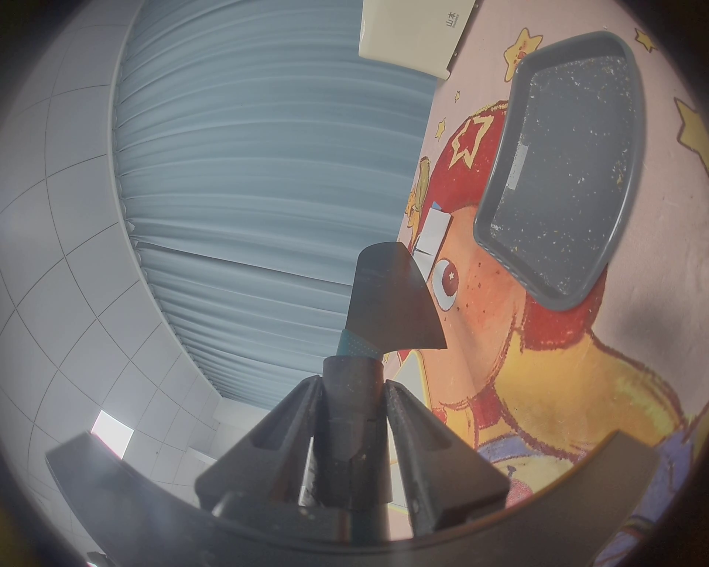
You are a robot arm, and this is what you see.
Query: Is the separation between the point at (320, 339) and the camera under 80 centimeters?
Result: No
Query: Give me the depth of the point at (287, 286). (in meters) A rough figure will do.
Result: About 1.21 meters
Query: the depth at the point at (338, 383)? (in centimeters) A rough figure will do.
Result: About 7 centimeters
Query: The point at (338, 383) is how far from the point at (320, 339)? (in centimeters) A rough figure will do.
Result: About 154 centimeters
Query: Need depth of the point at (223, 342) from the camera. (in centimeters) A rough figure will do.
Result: About 172 centimeters
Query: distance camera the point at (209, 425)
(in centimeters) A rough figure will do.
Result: About 232 centimeters
